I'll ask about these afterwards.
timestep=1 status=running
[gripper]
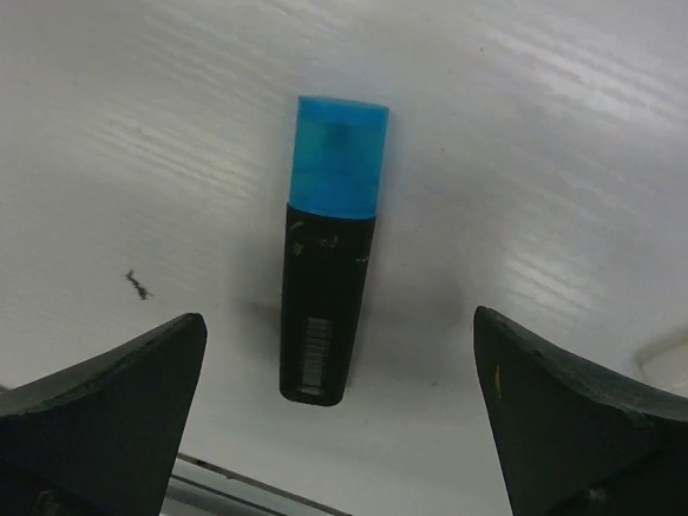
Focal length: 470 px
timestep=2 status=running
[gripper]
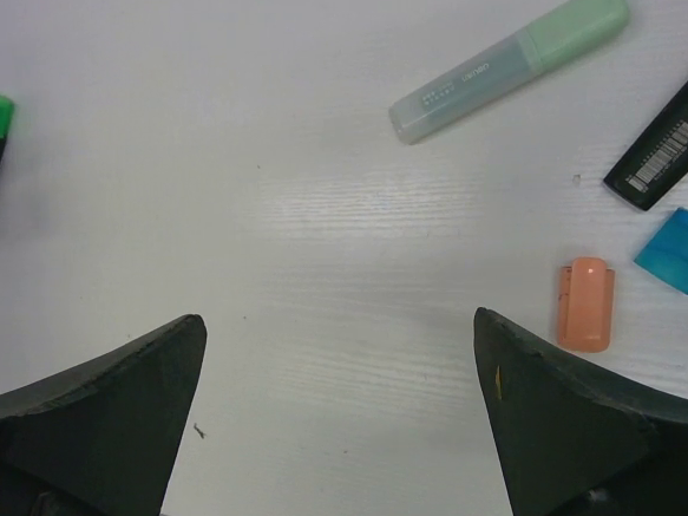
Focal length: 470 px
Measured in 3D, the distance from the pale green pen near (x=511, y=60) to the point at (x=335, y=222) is 12.7 centimetres.
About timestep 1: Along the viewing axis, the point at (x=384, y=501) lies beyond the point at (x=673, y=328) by 4.0 centimetres.
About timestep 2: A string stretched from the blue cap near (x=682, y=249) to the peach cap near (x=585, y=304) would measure 4.6 centimetres.
